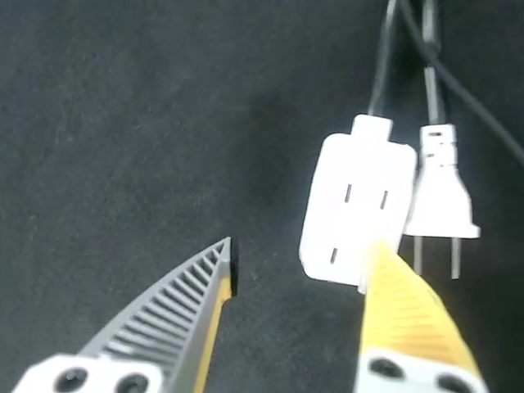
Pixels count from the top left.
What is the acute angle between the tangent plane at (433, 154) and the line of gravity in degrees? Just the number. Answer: 79
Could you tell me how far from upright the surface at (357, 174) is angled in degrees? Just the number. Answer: 78
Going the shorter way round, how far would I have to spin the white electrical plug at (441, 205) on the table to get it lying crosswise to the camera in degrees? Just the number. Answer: 89
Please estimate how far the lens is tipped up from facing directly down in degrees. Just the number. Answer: 12
